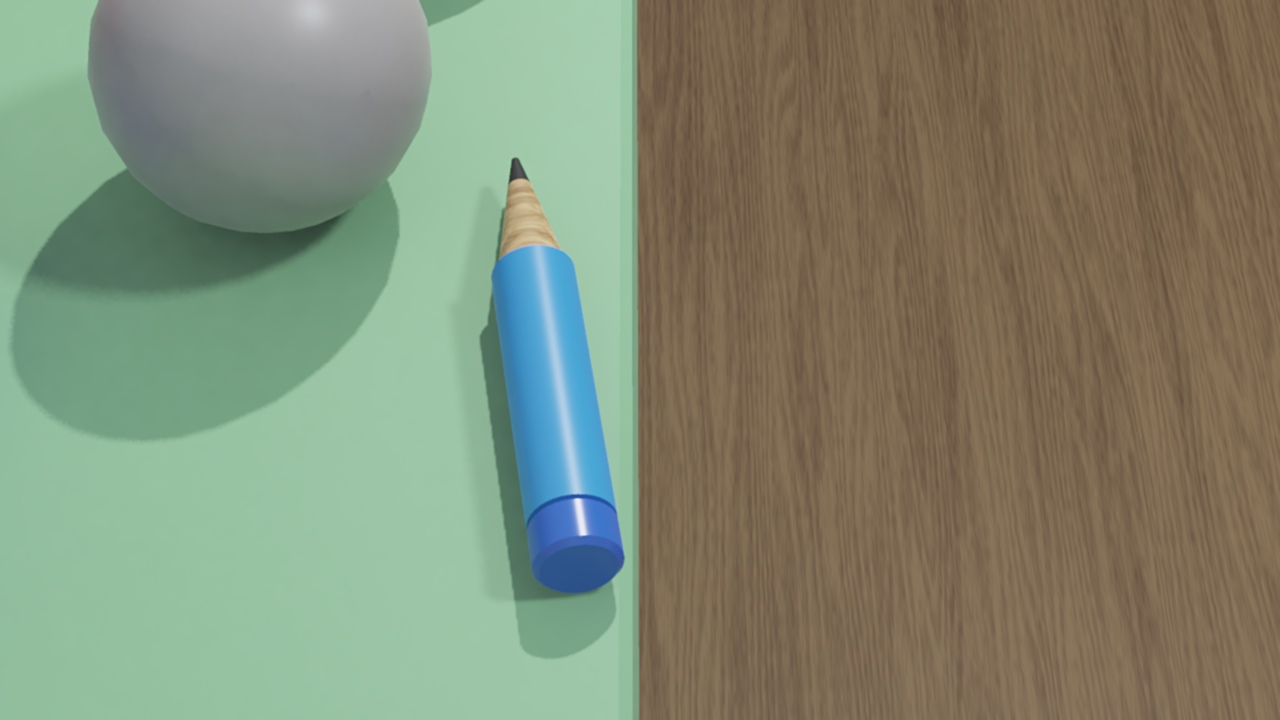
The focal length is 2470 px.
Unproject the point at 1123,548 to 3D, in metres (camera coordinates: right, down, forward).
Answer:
(0.223, 0.087, 1.140)

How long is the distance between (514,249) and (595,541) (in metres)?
0.062

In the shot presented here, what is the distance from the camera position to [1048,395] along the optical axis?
1202 mm

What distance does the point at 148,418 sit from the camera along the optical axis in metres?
0.399

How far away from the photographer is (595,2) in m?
0.462

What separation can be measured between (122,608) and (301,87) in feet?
0.279

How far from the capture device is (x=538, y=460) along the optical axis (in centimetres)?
37.4

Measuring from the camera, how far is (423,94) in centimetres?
40.7

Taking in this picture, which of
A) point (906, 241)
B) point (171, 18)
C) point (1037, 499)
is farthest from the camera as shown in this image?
point (906, 241)

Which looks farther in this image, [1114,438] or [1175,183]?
[1175,183]

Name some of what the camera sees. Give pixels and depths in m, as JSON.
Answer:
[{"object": "marker", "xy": [553, 402], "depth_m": 0.380}]

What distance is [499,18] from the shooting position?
0.460 m

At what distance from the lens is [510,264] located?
40.1cm

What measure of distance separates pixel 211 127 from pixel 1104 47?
1.038 m

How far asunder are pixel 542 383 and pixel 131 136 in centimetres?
7.8

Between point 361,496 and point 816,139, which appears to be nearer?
point 361,496

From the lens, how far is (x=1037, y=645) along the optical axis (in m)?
1.107

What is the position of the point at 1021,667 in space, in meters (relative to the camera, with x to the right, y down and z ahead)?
(0.170, 0.137, 1.100)
